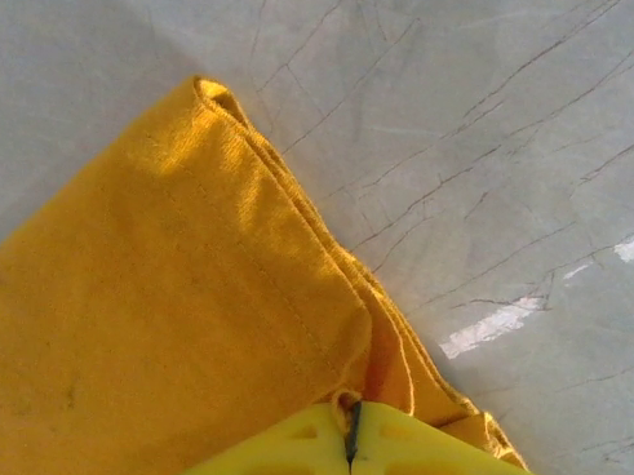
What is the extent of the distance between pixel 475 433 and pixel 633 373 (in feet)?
0.135

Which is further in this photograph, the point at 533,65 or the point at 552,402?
the point at 552,402

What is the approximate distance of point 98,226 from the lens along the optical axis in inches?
4.55

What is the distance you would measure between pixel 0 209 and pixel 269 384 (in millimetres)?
82

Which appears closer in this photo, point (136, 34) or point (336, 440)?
point (336, 440)

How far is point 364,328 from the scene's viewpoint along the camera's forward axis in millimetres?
110

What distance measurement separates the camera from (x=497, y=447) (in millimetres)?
121

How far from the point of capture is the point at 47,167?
0.409 ft

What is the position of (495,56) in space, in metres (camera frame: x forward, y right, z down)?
(0.098, 0.035, -0.036)

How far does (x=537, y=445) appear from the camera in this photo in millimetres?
129

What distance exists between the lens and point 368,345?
0.111 meters

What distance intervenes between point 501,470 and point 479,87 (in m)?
0.071

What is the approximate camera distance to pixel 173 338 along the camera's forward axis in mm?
119

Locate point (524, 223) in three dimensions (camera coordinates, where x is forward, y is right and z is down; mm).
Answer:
(109, 46, -3)

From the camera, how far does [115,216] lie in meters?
0.114

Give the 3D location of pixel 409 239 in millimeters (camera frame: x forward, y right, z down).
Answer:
(115, 21, 0)

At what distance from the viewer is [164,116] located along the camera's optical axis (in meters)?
0.107

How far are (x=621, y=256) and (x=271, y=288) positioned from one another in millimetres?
77

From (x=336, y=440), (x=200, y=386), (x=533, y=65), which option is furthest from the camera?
(x=200, y=386)

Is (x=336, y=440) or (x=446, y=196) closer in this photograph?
(x=336, y=440)

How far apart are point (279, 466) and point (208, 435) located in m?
0.062

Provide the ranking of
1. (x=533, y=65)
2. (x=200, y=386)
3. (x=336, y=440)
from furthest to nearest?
(x=200, y=386), (x=533, y=65), (x=336, y=440)

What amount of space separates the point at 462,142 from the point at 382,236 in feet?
0.090
